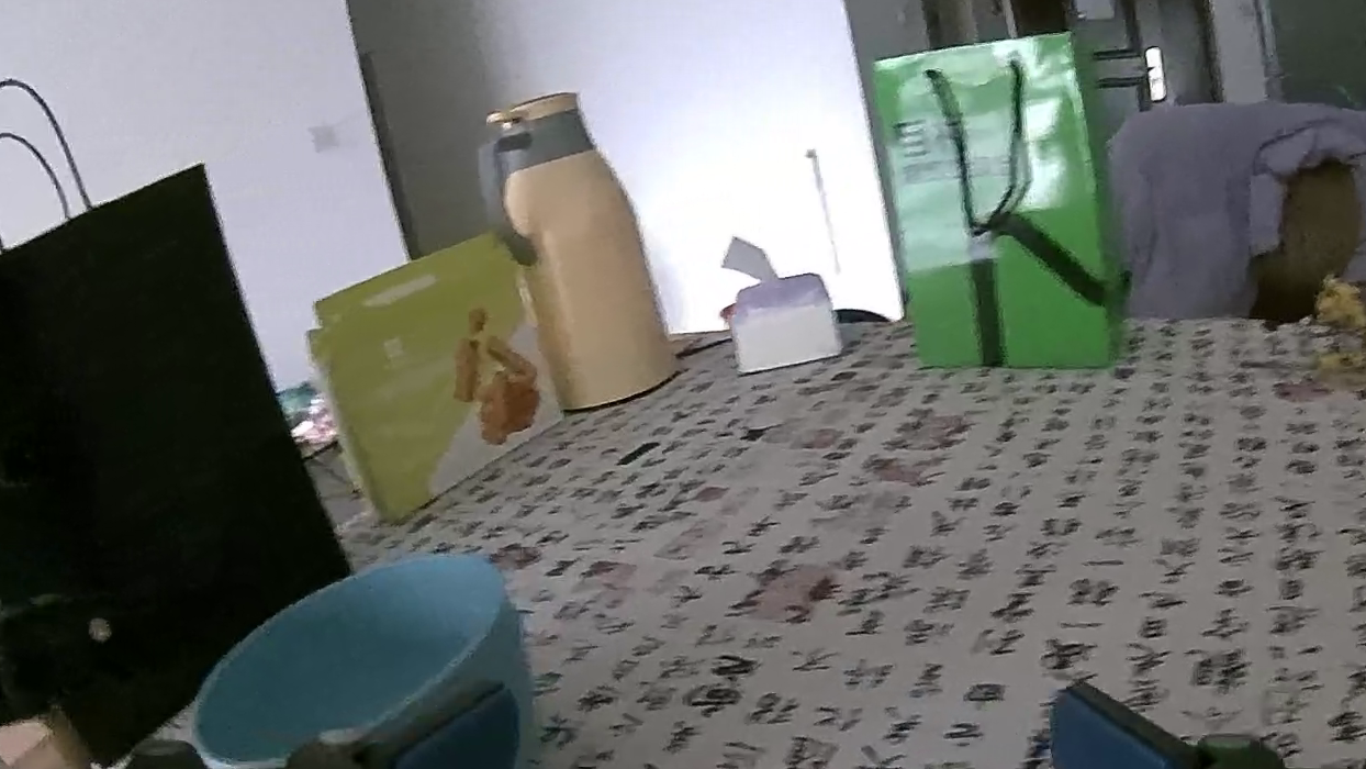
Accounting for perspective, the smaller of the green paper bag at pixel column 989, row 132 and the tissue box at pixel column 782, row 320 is the tissue box.
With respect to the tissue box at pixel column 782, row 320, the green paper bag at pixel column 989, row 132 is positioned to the right in the frame.
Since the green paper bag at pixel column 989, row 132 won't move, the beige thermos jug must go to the right in the image to meet it.
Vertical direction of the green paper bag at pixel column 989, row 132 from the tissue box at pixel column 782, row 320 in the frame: up
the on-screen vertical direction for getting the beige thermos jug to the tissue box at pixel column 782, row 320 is down
